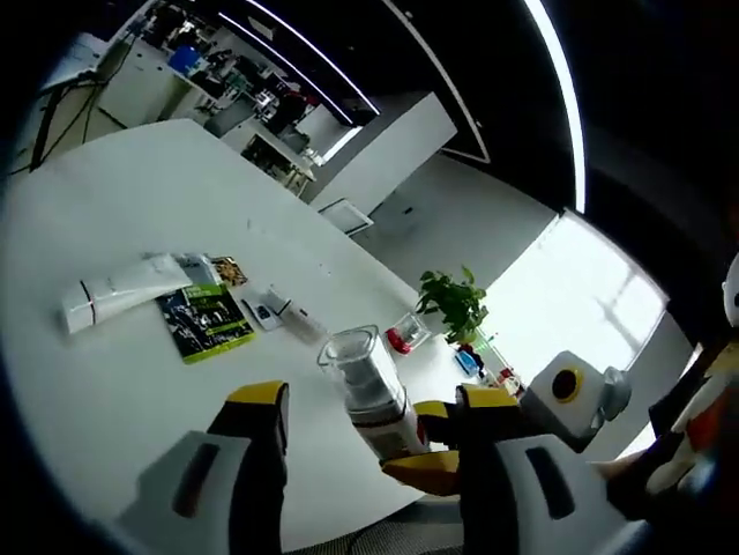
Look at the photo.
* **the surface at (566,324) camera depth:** 6.0 ft.
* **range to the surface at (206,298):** 0.9 ft.
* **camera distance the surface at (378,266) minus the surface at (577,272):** -1.8 ft.
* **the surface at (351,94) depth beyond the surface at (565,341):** 9.7 ft.
